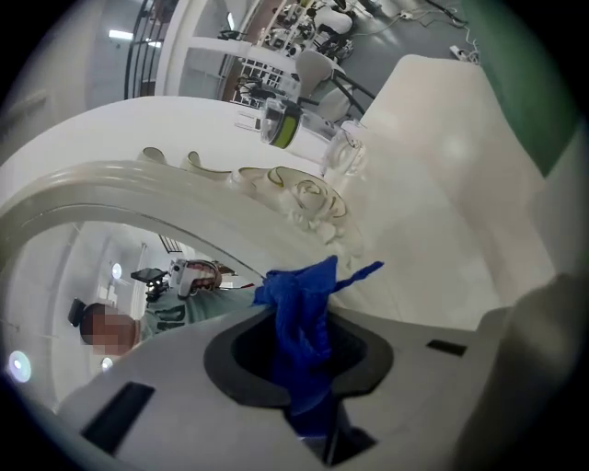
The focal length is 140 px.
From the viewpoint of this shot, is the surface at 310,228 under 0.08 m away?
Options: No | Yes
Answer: No
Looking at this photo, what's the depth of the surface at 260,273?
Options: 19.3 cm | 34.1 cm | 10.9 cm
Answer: 10.9 cm
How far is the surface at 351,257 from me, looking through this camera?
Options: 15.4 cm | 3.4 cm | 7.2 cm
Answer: 15.4 cm
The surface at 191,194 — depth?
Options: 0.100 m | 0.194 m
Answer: 0.100 m
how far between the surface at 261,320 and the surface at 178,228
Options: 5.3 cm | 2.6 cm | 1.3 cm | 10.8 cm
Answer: 10.8 cm
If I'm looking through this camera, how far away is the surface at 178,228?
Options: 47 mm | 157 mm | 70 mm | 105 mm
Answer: 105 mm
